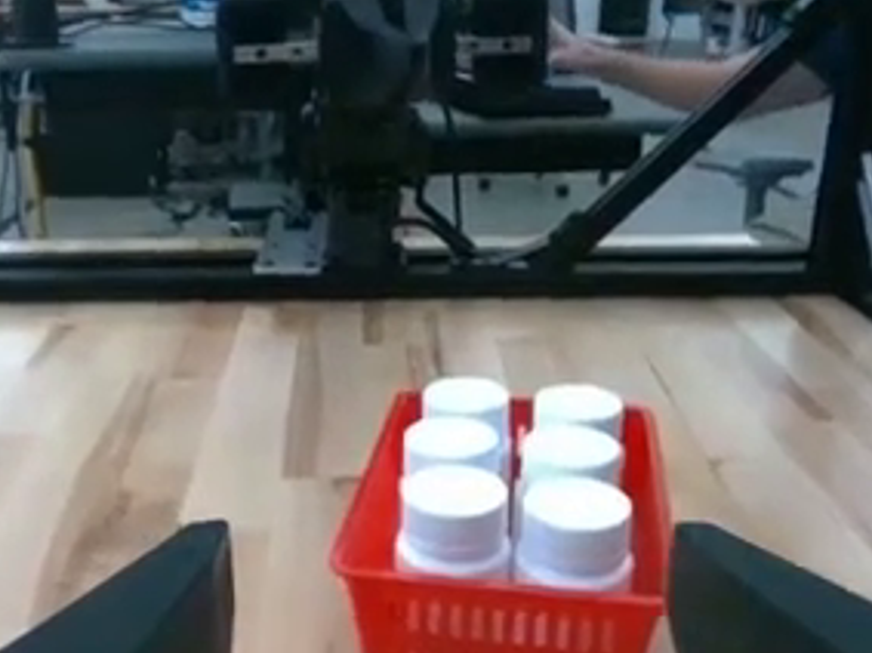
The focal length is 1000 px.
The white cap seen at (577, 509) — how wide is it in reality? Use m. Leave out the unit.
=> 0.033
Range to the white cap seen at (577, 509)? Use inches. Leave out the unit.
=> 11.9
